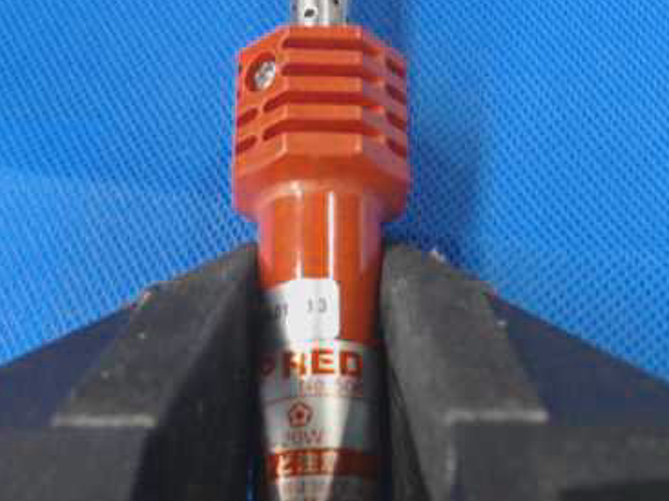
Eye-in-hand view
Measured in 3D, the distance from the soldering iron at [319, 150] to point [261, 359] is 1 in.
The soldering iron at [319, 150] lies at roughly 6 in from the camera.
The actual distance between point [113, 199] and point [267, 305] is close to 1 in.
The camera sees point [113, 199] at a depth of 6 in.
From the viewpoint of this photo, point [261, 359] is 6 in away.
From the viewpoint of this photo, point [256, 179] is 6 in away.
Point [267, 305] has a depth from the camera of 6 in.
